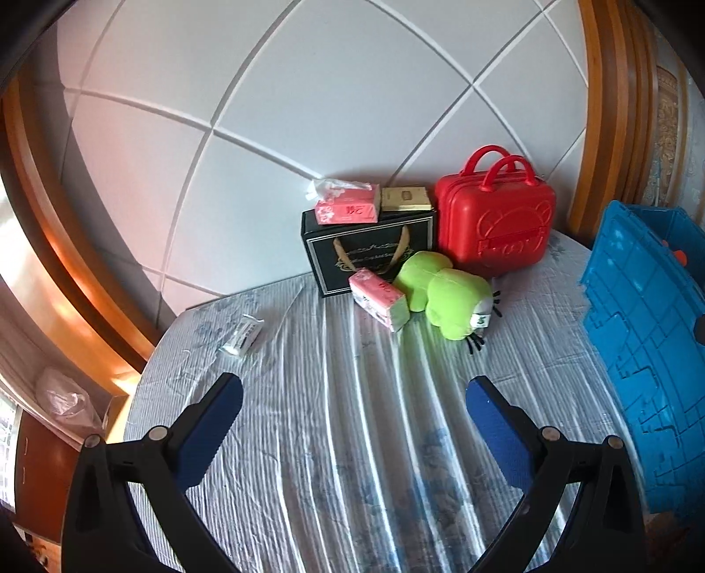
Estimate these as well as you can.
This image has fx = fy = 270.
**Question:** Find the distance between the striped sheet at x=352, y=440 and the small gold box at x=405, y=199. (in mm) A rough figure will do. Write numbers in words.
**Answer:** four hundred seventy-nine millimetres

**Question:** Find the distance between the pink tissue pack at x=379, y=299 and the black gift box at x=370, y=251. (in mm) A rough figure will do. Write numbers in words.
**Answer:** one hundred twenty-one millimetres

**Question:** Find the distance between the green plush toy at x=454, y=295 and the red mini suitcase at x=495, y=220. (in mm) A rough figure will do. Write numbers in words.
**Answer:** one hundred eighty-two millimetres

**Question:** Find the distance between the spot at pixel x=207, y=194 and the white padded headboard at x=308, y=110. (in mm) A rough figure will do. Write numbers in words.
**Answer:** two hundred ninety-two millimetres

**Question:** Find the distance between the small white packet at x=244, y=337 and the spot at pixel x=382, y=272. (in mm) A rough figure will do. Write numbers in words.
**Answer:** three hundred forty-three millimetres

**Question:** Find the distance between the spot at pixel x=320, y=469 and the spot at pixel x=257, y=407. (in mm) A rough figure will do. Write numbers in words.
**Answer:** one hundred seventy-six millimetres

**Question:** How far from the camera would you say the spot at pixel x=266, y=403 is? (in mm) A rough figure will do. Write numbers in words.
**Answer:** four hundred seventy-eight millimetres

**Question:** How far does the small gold box at x=405, y=199 lie from the point of view of this shot? (in mm) A rough figure will do. Write numbers in words.
**Answer:** five hundred forty millimetres

